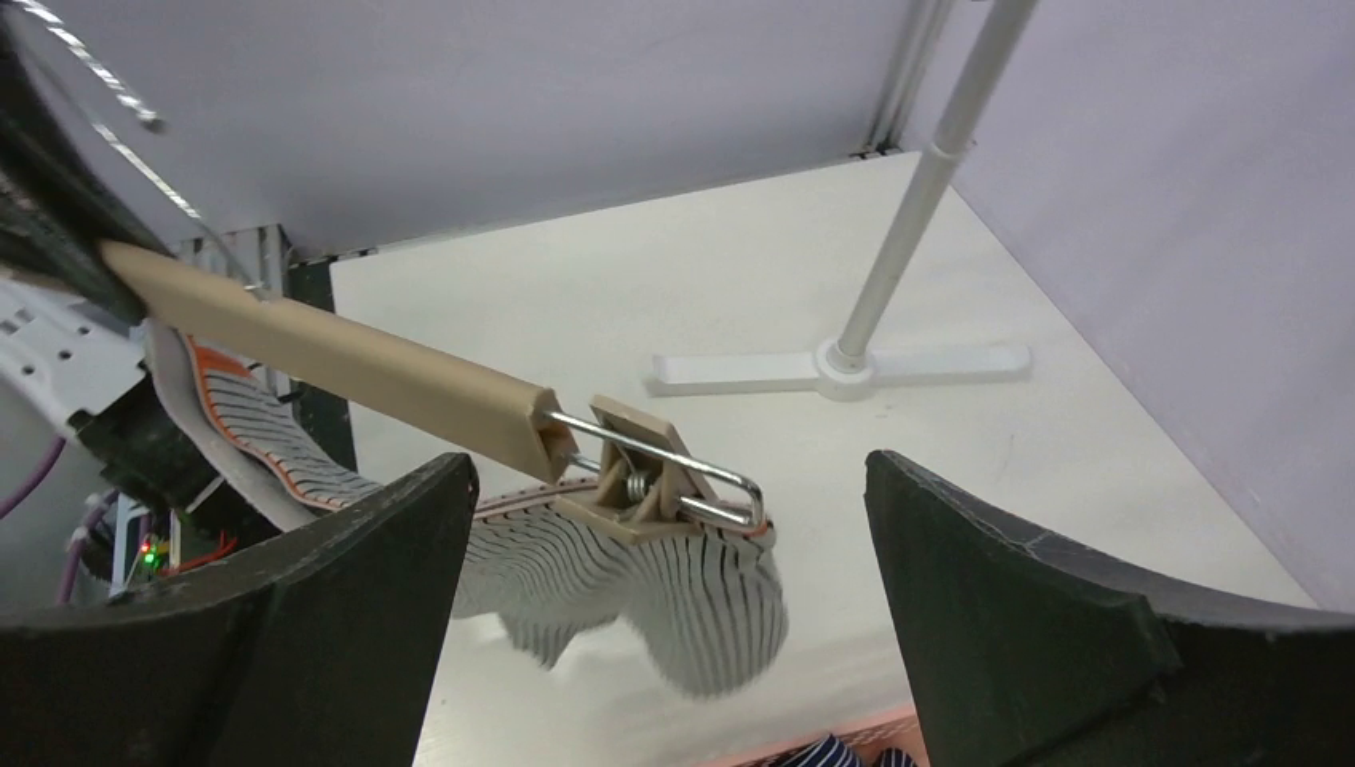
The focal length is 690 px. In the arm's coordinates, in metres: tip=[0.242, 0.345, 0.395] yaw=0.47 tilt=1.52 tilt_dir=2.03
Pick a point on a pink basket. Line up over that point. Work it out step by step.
Pink basket: pixel (887, 731)
Going straight down, the gripper lands at: (665, 468)
Error right in the picture ≈ 0.165 m
Error up in the picture ≈ 0.004 m
Picture right, in the arm's axes = (cos(yaw), sin(yaw)) = (cos(0.47), sin(0.47)) = (0.892, 0.453)
Picture up, in the arm's axes = (-sin(yaw), cos(yaw)) = (-0.453, 0.892)
Move = error right × picture right + error up × picture up = 0.165 × (0.892, 0.453) + 0.004 × (-0.453, 0.892) = (0.145, 0.078) m
Goal = tip + move = (0.242, 0.345) + (0.145, 0.078) = (0.387, 0.423) m
Distance to move = √(0.145² + 0.078²) = 0.165 m
Lined up already (within 0.02 m)? 0.165 ≥ 0.02, so no
